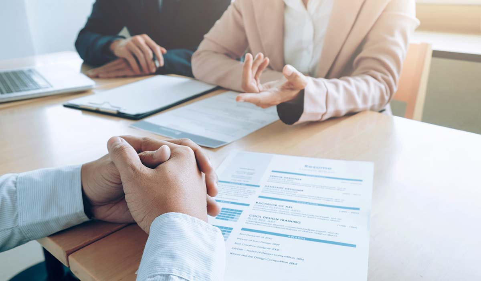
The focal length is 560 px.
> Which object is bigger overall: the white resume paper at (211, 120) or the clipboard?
clipboard
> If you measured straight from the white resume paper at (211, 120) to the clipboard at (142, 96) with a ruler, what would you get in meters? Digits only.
0.223
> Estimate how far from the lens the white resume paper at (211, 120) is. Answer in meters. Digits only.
1.035
